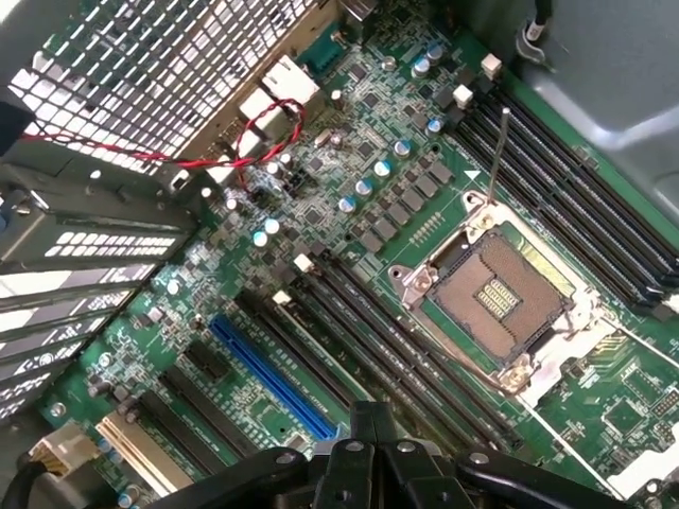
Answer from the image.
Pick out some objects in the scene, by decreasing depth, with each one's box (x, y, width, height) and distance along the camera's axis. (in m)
- black memory slot: [139, 391, 87, 84], 0.227 m
- green computer motherboard: [42, 7, 637, 486], 0.227 m
- black memory slot: [290, 281, 183, 173], 0.227 m
- black memory slot: [316, 264, 182, 180], 0.226 m
- black memory slot: [159, 366, 100, 93], 0.225 m
- black expansion slot: [184, 340, 47, 42], 0.225 m
- blue expansion slot: [209, 315, 127, 125], 0.223 m
- black expansion slot: [234, 289, 122, 124], 0.222 m
- black memory slot: [313, 271, 185, 175], 0.221 m
- black memory slot: [470, 116, 188, 178], 0.220 m
- blue cylindrical capacitor: [338, 196, 18, 18], 0.219 m
- blue cylindrical capacitor: [354, 179, 19, 18], 0.218 m
- black memory slot: [455, 125, 188, 181], 0.218 m
- blue cylindrical capacitor: [373, 160, 18, 18], 0.217 m
- blue cylindrical capacitor: [412, 56, 19, 22], 0.215 m
- black memory slot: [494, 89, 185, 188], 0.213 m
- black memory slot: [480, 104, 192, 182], 0.213 m

